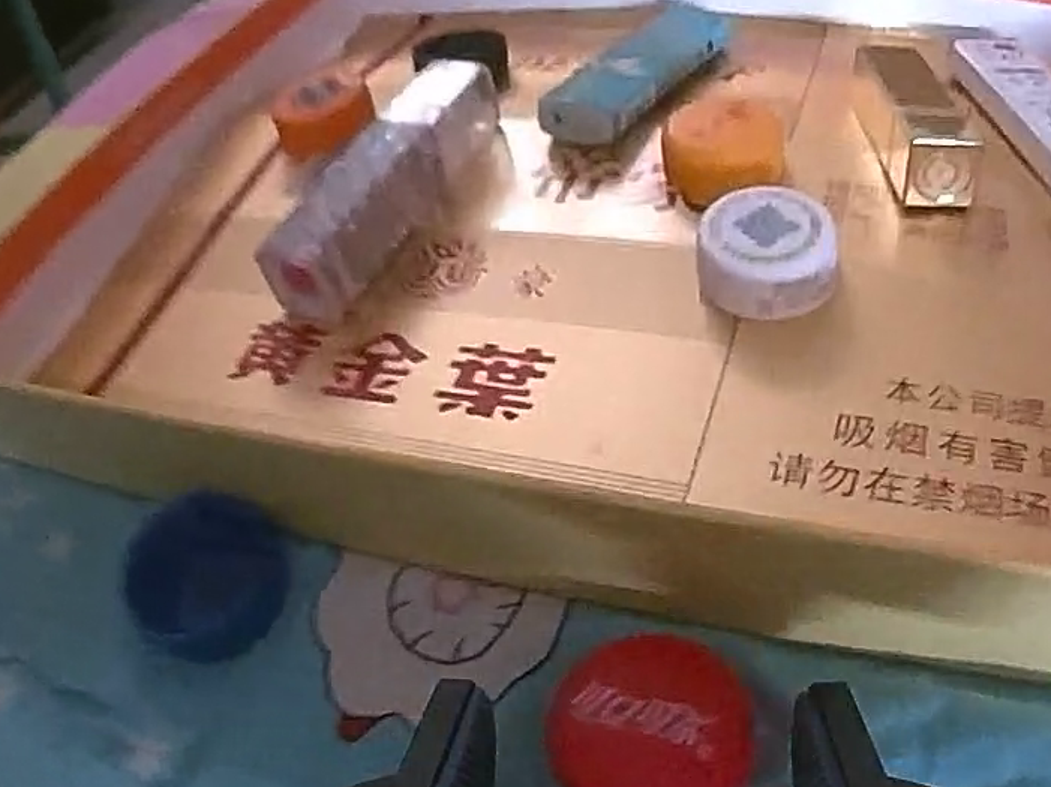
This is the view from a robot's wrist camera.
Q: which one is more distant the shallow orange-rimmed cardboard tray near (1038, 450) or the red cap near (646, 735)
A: shallow orange-rimmed cardboard tray
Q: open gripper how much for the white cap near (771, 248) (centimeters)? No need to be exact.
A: 3
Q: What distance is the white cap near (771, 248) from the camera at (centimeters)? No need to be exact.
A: 18
